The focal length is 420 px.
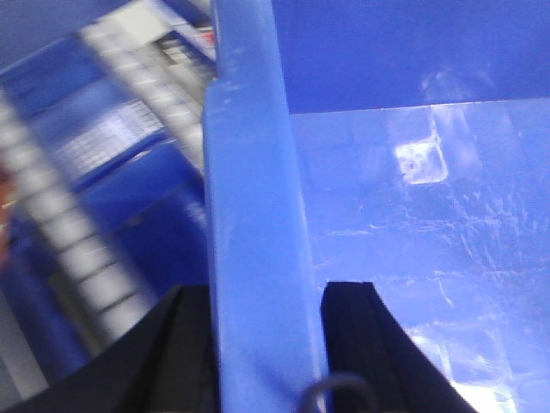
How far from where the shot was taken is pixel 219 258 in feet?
0.316

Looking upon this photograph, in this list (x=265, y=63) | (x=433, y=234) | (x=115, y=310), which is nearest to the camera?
(x=265, y=63)

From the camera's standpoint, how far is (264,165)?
4.34 inches

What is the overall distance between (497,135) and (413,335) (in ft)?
0.539

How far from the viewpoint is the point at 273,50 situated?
0.137 metres

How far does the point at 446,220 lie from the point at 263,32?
0.208 meters

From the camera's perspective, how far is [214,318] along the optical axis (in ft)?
0.296

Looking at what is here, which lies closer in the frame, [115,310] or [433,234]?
[433,234]

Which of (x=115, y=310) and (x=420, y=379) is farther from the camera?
(x=115, y=310)

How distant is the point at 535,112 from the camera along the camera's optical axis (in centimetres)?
32.5

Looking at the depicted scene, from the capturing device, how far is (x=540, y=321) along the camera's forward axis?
26.7cm

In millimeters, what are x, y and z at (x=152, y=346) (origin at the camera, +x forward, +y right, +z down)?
(81, -21, 30)

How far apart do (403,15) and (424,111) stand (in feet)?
0.325

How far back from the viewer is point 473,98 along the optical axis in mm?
325

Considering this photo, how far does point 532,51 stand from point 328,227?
0.178 metres

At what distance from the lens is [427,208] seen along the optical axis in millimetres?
294

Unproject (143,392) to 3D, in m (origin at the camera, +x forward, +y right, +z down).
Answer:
(0.072, -0.021, 0.034)

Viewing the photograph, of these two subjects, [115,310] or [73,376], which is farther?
[115,310]

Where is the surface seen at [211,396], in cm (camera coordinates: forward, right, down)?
(8.0, -1.0, 3.8)

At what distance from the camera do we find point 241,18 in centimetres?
14.7

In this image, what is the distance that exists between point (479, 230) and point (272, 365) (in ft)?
0.823

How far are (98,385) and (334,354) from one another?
0.044m

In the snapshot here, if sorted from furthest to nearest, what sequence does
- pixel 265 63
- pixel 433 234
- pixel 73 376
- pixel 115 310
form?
pixel 115 310 > pixel 433 234 > pixel 265 63 > pixel 73 376
